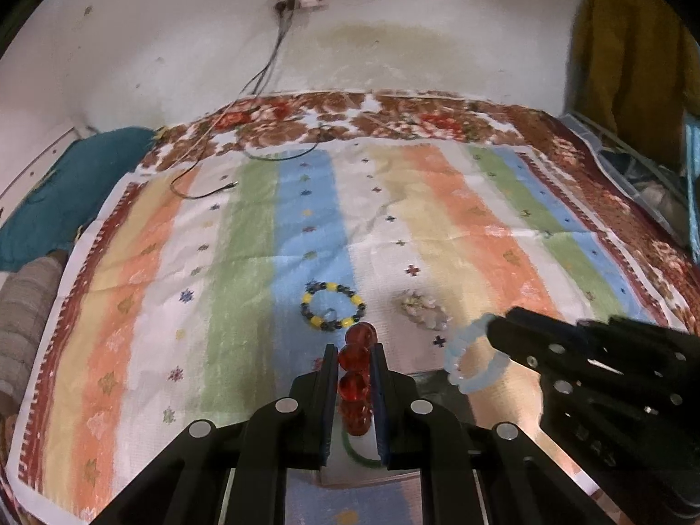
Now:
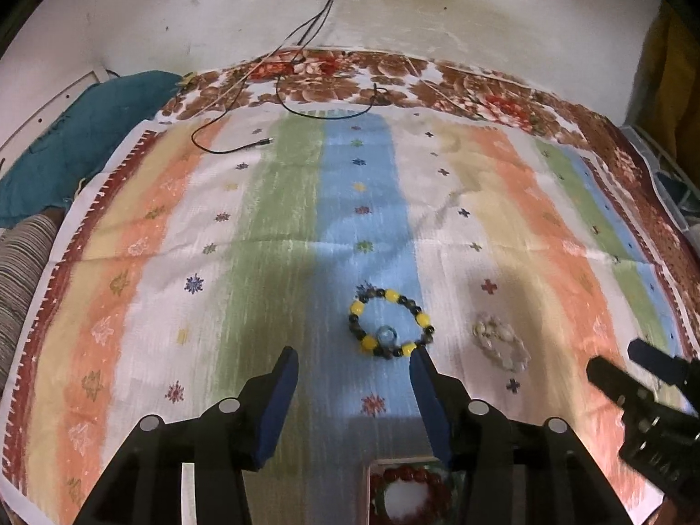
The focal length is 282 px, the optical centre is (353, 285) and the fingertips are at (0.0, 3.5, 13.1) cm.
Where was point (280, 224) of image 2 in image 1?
[248, 248]
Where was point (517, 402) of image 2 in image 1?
[444, 352]
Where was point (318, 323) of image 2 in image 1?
[279, 312]
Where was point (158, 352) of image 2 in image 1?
[161, 348]
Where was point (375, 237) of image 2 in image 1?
[318, 247]
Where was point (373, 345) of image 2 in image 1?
[319, 322]
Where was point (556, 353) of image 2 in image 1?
[480, 314]
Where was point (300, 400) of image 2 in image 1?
[268, 367]
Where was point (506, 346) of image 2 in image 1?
[429, 312]
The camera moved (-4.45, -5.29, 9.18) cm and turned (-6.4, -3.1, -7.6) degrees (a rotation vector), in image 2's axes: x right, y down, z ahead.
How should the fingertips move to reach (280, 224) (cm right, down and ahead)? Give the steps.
Match in image 1: (248, 248)
Lens distortion: too large to triangulate
Estimated depth ≈ 33.3 cm
Right of the camera ≈ -8.9 cm
Down from the camera ≈ -7.5 cm
Offset = (right, down, depth) − fingertips = (-8.9, -7.5, 33.3) − (0.0, 3.5, 13.1) = (-8.9, -11.0, 20.2) cm
If I closed now, would that point be between the fingertips? no
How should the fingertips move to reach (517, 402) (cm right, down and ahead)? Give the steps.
Match in image 1: (444, 352)
Lens distortion: too large to triangulate
Estimated depth ≈ 22.5 cm
Right of the camera ≈ 16.2 cm
Down from the camera ≈ 11.5 cm
Offset = (right, down, depth) − fingertips = (16.2, 11.5, 22.5) − (0.0, 3.5, 13.1) = (16.2, 8.0, 9.4) cm
If I closed now, would that point be between the fingertips? no
